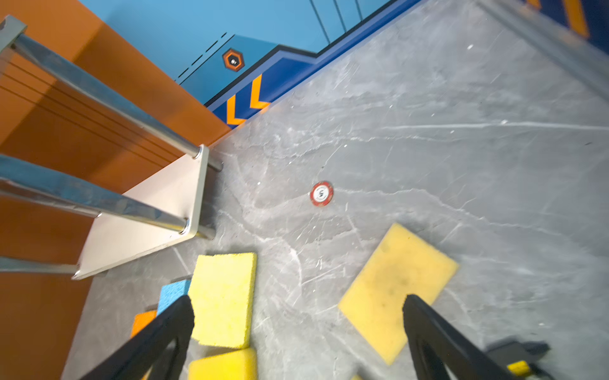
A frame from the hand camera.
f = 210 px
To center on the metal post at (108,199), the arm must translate left.
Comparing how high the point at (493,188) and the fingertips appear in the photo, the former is higher.
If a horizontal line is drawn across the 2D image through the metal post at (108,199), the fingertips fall below it.
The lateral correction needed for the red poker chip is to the right.
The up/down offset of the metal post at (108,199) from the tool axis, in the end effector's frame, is 6.8 cm down.
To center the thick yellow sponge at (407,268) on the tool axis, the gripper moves 11.8 cm to the right and 8.9 cm down.
